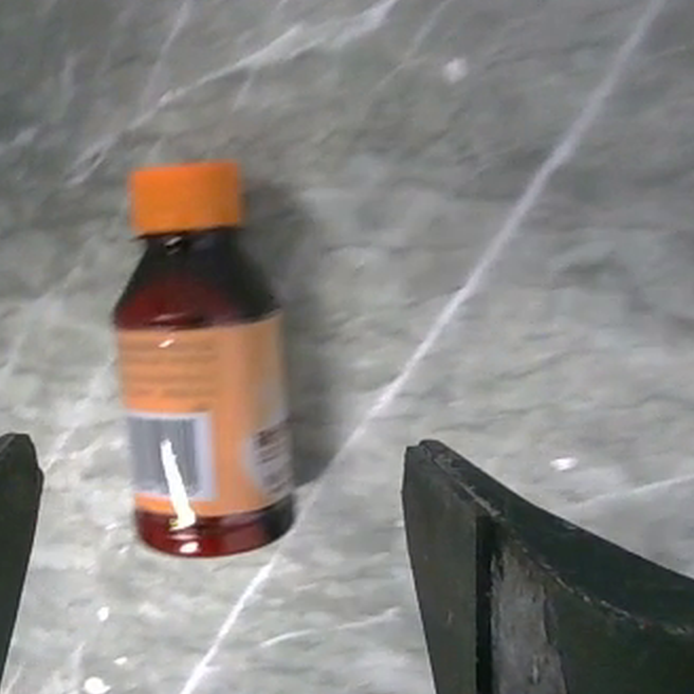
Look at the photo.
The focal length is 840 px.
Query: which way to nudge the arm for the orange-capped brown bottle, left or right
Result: left
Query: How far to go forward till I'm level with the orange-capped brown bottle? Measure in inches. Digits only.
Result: 2.1
